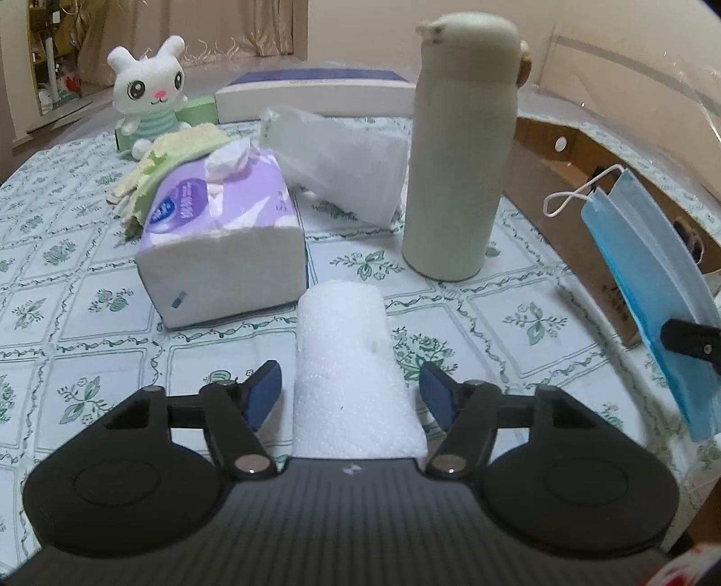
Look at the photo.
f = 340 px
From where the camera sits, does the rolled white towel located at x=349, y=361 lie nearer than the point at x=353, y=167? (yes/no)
yes
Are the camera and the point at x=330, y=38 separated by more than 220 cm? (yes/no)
no
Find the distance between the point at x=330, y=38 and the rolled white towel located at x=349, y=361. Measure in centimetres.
138.0 cm
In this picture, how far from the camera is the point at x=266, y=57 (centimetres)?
150.9 cm
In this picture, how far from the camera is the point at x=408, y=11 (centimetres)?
103.7 cm
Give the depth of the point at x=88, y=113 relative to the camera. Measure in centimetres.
93.7 cm
